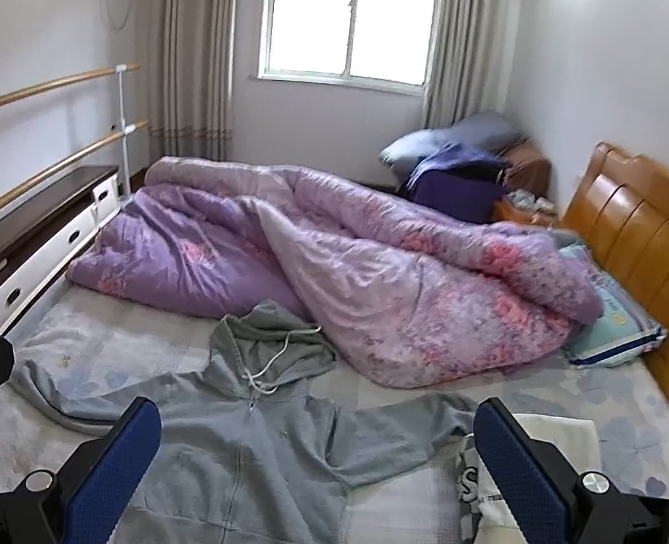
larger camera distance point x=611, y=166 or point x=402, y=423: Point x=611, y=166
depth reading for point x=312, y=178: 5.1 feet
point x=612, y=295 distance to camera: 3.9 feet
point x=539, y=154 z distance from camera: 7.6 feet
